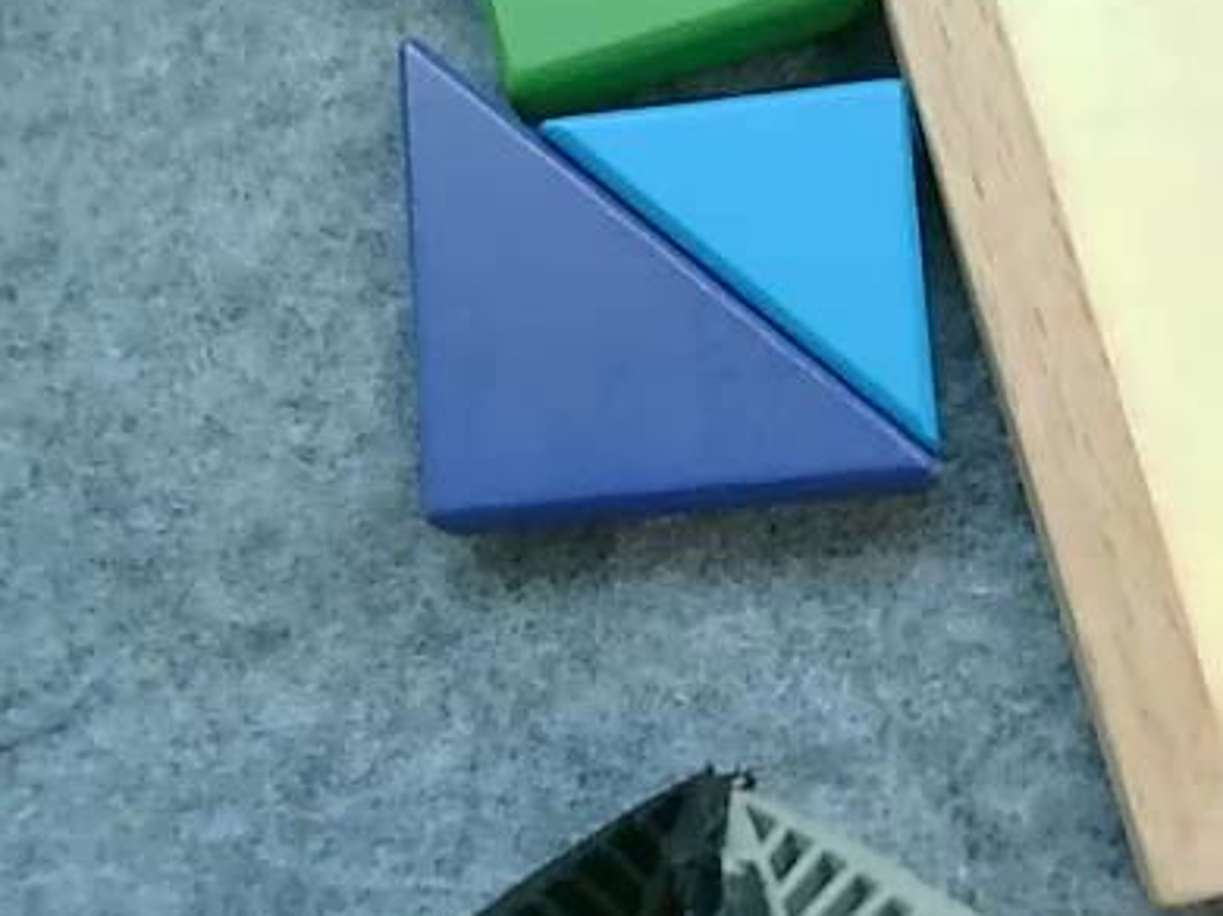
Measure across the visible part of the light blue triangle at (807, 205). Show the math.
Physical size ≈ 2.3 cm
Edge pixels: (736, 292), (901, 91)
Size in pixels = √((901 − 736)² + (292 − 91)²) = 260 px
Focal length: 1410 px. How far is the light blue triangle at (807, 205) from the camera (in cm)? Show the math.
Depth = focal length × physical size ÷ size in pixels = 1410 × 2.3 ÷ 260 = 12.5 cm
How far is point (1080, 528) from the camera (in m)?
0.122
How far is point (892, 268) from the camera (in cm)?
12.5
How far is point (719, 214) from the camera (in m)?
0.127
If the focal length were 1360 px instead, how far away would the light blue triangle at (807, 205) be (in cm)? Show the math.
Depth = focal length × physical size ÷ size in pixels = 1360 × 2.3 ÷ 260 = 12.0 cm
